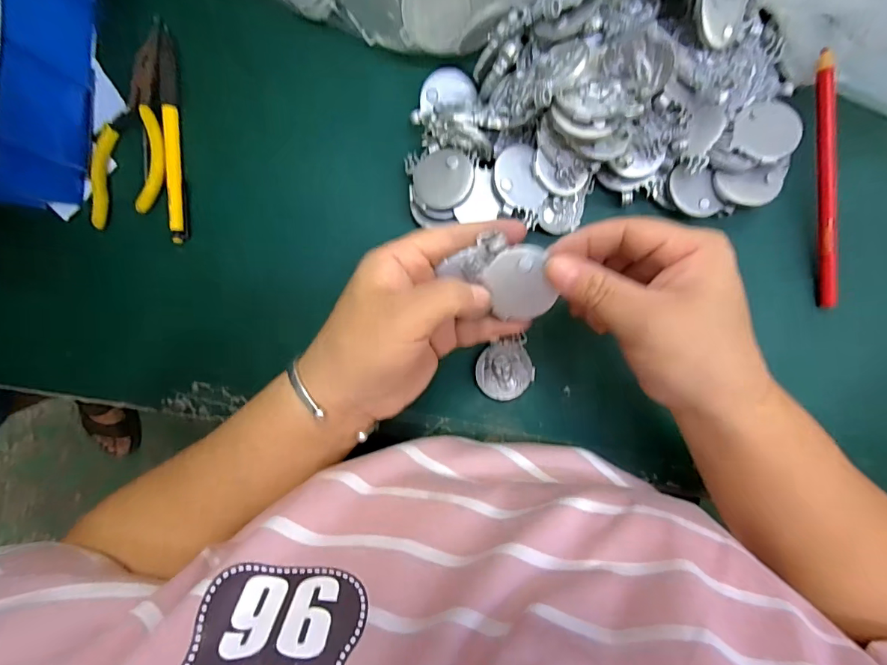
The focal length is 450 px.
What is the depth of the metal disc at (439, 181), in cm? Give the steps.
Opposite edges: (442, 148), (442, 214)
Actual size ~ 4.2 cm
Apparent size = 214 - 148 = 66 px
Depth = focal length * actual size / apparent size = 450 * 4.2 / 66 = 28.6 cm
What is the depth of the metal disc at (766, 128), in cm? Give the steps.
Opposite edges: (731, 132), (803, 132)
Actual size ~ 4.5 cm
Apparent size = 803 - 731 = 72 px
Depth = focal length * actual size / apparent size = 450 * 4.5 / 72 = 28.1 cm
